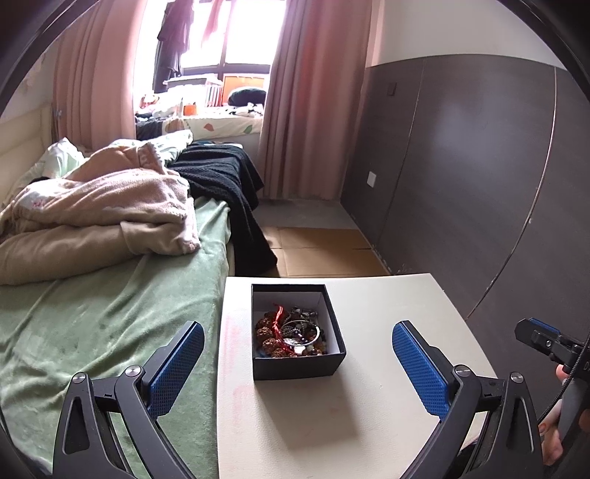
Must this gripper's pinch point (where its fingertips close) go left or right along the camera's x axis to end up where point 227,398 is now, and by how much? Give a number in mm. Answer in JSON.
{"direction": "left", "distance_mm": 79}

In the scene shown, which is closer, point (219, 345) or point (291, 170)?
point (219, 345)

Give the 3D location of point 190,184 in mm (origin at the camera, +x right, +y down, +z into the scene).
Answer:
(-310, -209, 585)

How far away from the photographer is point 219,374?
236mm

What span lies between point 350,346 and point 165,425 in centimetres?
26.4

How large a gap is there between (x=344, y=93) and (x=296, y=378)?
1.61m

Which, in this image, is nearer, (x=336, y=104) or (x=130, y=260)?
(x=130, y=260)

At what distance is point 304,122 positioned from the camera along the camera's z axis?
134.1 centimetres

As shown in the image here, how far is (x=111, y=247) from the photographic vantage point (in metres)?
0.32

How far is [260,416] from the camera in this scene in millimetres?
203

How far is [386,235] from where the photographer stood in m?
1.18

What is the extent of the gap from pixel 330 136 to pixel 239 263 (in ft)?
3.68

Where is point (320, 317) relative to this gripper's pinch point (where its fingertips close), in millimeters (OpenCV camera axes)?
(34, 52, 184)

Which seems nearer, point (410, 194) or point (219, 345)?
point (219, 345)

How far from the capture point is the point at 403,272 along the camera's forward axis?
3.370ft

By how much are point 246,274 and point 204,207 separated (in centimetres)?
40.1

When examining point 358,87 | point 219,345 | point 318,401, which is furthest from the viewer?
point 358,87

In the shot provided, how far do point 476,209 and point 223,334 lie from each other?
2.722 feet

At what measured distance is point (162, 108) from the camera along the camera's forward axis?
149.1cm

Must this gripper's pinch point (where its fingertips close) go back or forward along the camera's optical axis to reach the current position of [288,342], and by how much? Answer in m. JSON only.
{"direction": "forward", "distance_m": 0.128}

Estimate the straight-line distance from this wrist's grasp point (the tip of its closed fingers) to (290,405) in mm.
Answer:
162

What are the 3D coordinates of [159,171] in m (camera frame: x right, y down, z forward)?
(-0.371, -0.228, 0.500)

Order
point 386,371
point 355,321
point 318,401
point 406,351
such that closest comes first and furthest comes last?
point 406,351, point 318,401, point 386,371, point 355,321

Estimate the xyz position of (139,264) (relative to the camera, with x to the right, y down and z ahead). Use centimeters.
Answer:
(-29.0, 1.4, 34.7)

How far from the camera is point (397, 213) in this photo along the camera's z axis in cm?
107.7

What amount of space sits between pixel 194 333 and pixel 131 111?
1.84m

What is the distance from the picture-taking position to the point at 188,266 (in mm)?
389
